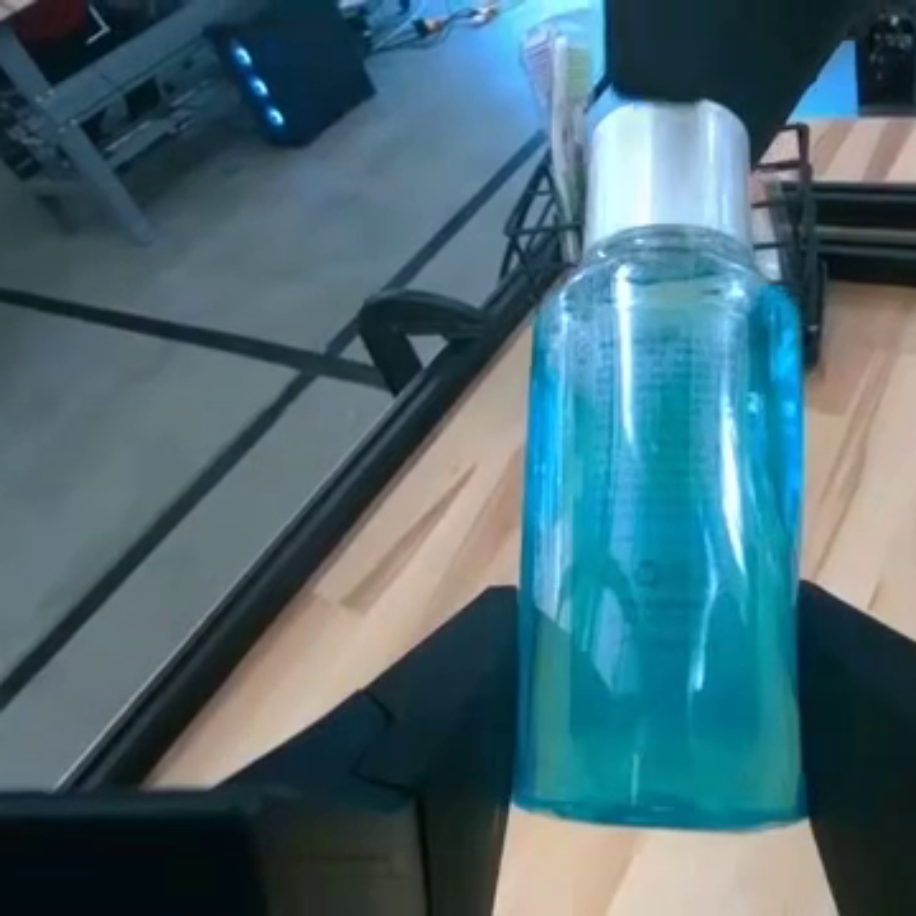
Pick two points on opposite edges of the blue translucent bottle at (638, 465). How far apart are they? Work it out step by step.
Actual size: about 3.4 cm
Edge pixels: (527, 465), (800, 465)
Size in the image = 800 - 527 = 273 px
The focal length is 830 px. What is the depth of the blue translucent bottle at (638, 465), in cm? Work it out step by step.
Distance = focal length * actual size / size in the image = 830 * 3.4 / 273 = 10.3 cm
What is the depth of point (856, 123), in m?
0.61
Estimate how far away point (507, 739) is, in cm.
9.2
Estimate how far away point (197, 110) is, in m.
3.33
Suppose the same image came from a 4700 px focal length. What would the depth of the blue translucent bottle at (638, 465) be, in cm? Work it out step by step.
Distance = focal length * actual size / size in the image = 4700 * 3.4 / 273 = 58.5 cm
